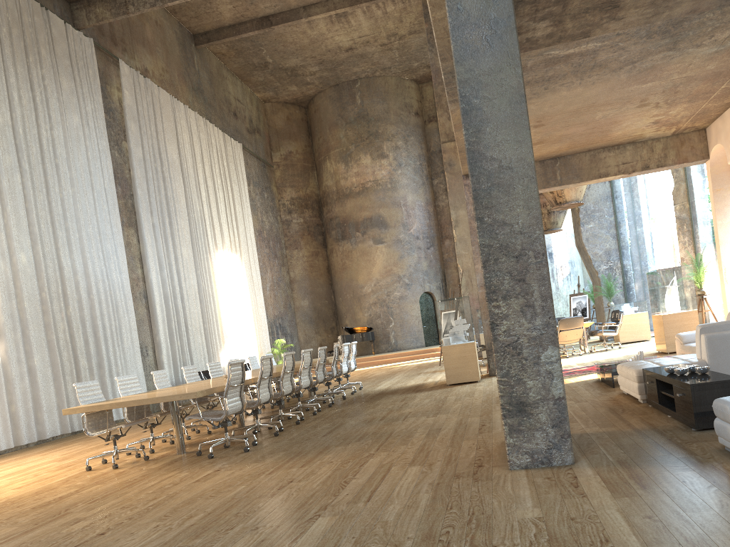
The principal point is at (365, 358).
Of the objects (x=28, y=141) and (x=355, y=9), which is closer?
(x=28, y=141)

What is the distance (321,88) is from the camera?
2598cm

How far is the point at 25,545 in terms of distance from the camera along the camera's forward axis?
425 cm

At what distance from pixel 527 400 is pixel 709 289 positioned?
69.1 ft

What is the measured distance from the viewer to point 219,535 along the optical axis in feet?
12.5

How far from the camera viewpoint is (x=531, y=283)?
4.30 metres

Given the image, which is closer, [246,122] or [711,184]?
[711,184]

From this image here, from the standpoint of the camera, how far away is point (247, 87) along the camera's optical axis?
24.8 metres

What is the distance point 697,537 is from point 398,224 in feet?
78.2

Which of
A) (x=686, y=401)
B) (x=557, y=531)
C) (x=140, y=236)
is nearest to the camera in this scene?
(x=557, y=531)

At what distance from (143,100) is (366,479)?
1489 cm

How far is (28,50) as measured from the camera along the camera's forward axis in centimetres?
1207

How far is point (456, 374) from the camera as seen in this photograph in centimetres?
1117

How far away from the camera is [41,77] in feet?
40.7

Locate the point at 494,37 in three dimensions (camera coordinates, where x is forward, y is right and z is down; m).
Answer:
(4.26, 0.88, -2.18)

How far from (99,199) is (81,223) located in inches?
43.9

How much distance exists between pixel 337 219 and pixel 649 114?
706 inches

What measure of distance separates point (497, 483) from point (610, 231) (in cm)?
1523

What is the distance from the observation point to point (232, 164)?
21.7 metres

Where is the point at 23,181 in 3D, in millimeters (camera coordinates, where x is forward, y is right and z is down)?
(11510, -6267, -3239)

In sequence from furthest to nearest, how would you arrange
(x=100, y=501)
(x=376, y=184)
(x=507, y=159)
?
1. (x=376, y=184)
2. (x=100, y=501)
3. (x=507, y=159)

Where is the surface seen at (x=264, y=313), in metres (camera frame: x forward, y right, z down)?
(22.70, -3.65, -1.64)

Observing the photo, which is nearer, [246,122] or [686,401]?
[686,401]
